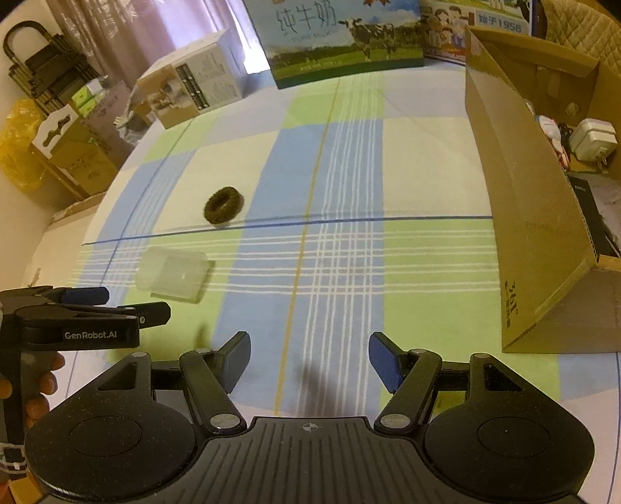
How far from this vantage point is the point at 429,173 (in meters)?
0.275

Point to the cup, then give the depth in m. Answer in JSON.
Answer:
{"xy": [174, 273], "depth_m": 0.295}

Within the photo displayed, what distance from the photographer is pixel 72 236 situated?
960 mm

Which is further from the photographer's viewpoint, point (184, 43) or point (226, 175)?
point (184, 43)

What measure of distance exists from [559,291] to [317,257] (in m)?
0.195

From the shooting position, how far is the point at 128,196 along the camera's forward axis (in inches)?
16.23

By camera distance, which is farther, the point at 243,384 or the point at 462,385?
the point at 243,384

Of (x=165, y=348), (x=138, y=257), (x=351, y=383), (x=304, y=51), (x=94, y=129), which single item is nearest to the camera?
(x=351, y=383)

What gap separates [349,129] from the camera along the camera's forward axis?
34.1 cm

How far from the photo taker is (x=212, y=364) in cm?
9.5

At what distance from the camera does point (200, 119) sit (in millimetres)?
475

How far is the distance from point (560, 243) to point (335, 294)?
17.1 cm

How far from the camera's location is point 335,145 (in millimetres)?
330

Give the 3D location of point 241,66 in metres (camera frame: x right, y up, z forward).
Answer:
(-0.141, 0.413, 0.476)

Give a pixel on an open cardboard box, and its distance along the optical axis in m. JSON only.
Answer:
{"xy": [535, 216], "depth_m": 0.128}

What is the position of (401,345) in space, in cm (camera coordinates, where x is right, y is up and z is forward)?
(6.7, -5.7, 20.1)

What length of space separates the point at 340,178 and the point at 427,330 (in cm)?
18.2

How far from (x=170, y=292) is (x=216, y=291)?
0.195ft

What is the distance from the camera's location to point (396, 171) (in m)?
0.287
